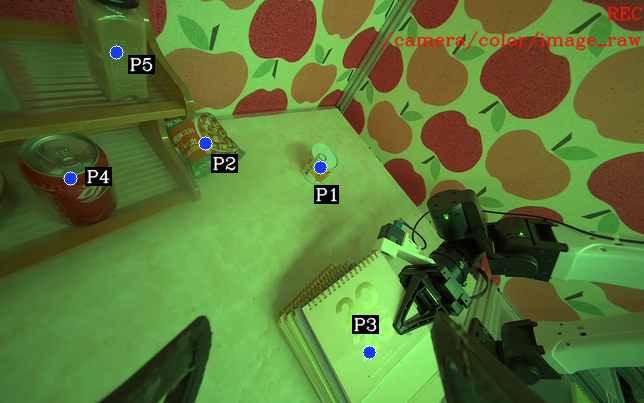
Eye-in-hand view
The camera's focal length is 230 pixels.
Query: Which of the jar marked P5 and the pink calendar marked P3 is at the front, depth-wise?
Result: The jar
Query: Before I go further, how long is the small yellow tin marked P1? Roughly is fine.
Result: ~9 centimetres
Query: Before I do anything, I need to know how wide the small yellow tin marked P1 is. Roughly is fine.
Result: ~7 centimetres
